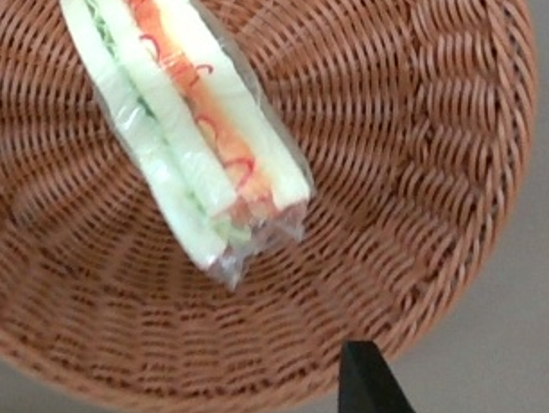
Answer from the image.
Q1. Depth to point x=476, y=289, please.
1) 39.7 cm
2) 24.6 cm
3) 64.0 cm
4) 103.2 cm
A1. 1

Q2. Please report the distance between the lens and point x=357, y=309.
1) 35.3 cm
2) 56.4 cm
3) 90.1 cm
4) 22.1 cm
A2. 1

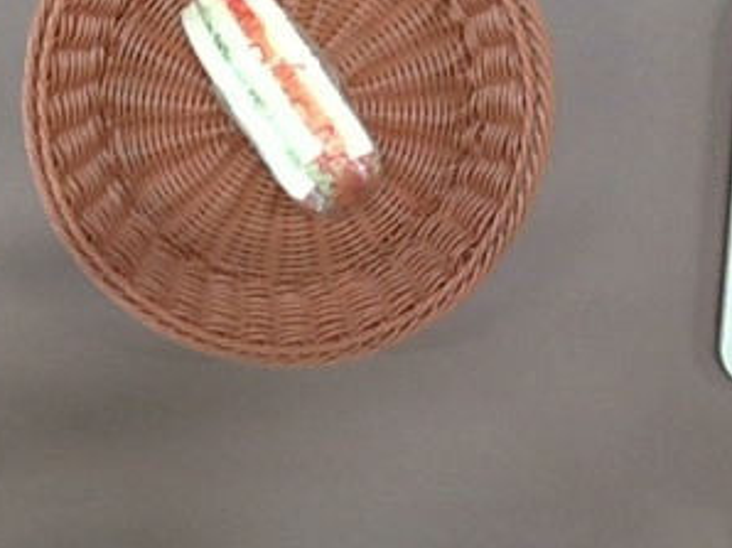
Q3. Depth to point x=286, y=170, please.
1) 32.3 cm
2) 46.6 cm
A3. 2

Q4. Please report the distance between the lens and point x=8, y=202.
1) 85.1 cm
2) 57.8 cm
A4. 2

